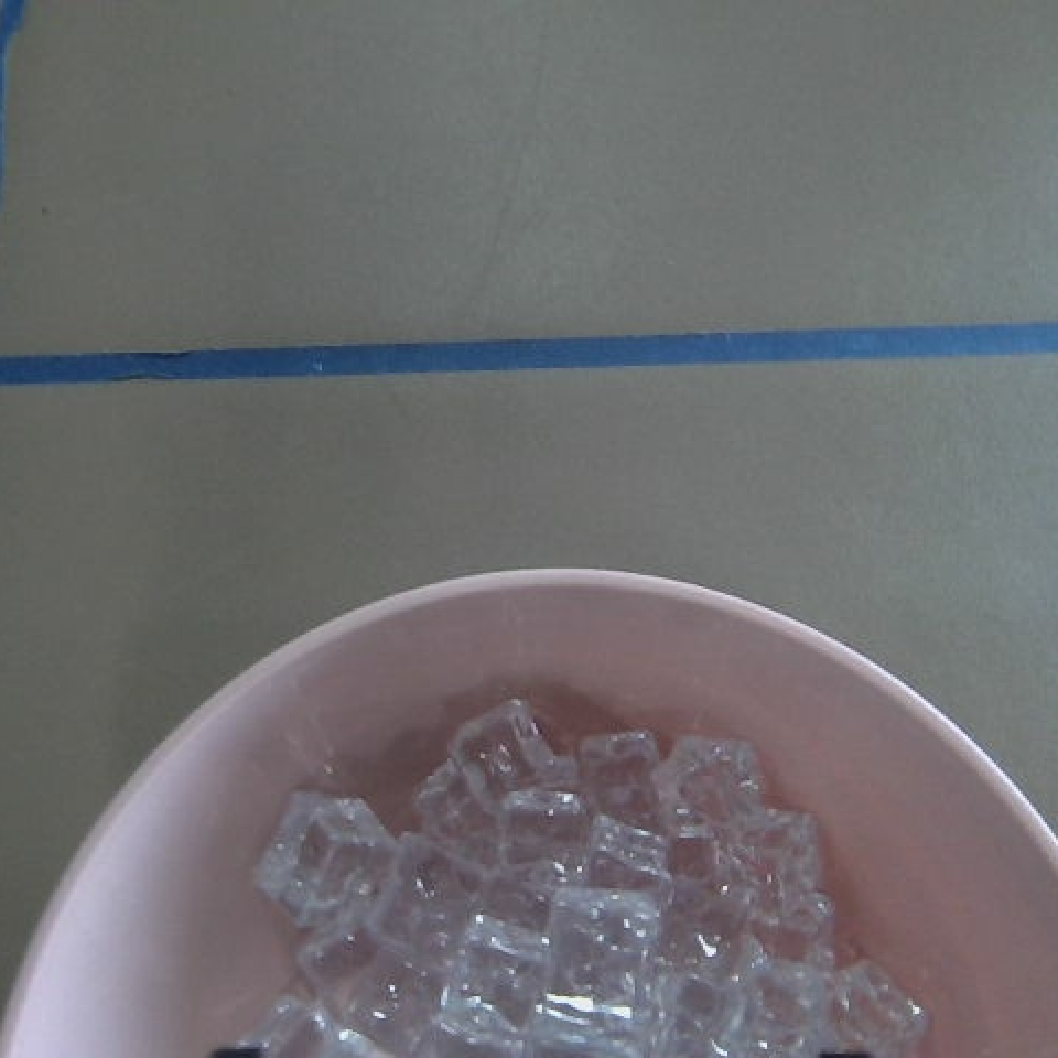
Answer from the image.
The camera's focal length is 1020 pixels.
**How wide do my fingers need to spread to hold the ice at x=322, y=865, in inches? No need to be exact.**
I'd put it at 1 in.

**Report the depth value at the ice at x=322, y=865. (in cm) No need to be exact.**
Roughly 24 cm from the viewpoint.

